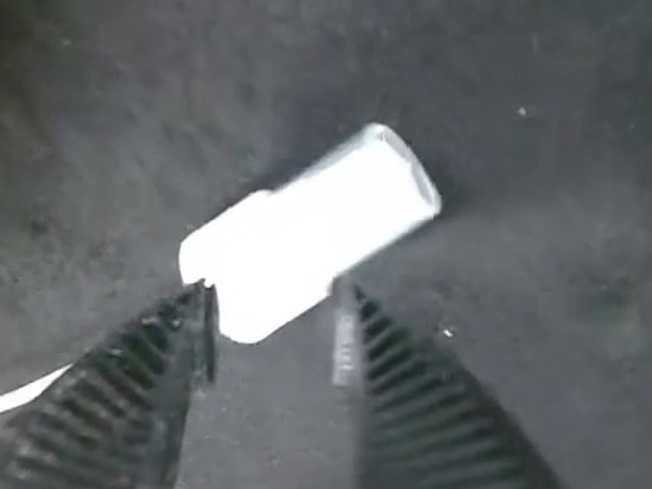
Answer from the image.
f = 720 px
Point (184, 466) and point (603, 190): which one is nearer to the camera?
Point (603, 190)

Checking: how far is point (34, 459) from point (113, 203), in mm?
About 56 millimetres

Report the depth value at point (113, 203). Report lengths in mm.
About 132 millimetres

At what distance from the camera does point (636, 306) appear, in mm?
About 146 millimetres

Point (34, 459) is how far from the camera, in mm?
About 88 millimetres

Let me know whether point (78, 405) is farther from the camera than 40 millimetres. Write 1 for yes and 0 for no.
1

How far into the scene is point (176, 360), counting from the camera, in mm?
About 110 millimetres

